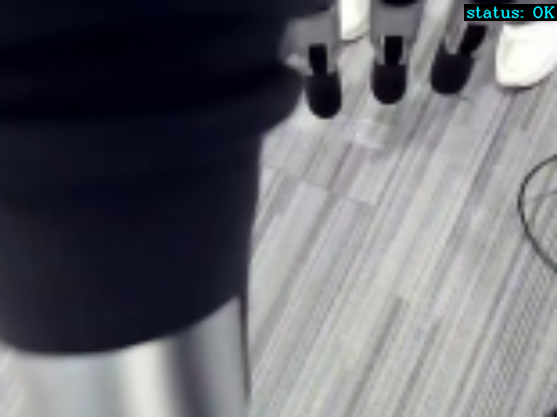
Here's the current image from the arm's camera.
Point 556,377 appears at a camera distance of 56.3 centimeters.
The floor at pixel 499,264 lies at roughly 65.0 centimeters from the camera.
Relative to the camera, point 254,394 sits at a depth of 84.6 centimeters.
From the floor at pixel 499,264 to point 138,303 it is 66.1 centimeters.
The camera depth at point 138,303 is 10.4 centimeters.
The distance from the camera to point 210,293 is 9.6 centimeters.
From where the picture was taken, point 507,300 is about 62.7 centimeters away.
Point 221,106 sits 5.8 centimeters from the camera.
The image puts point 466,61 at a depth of 12.8 centimeters.
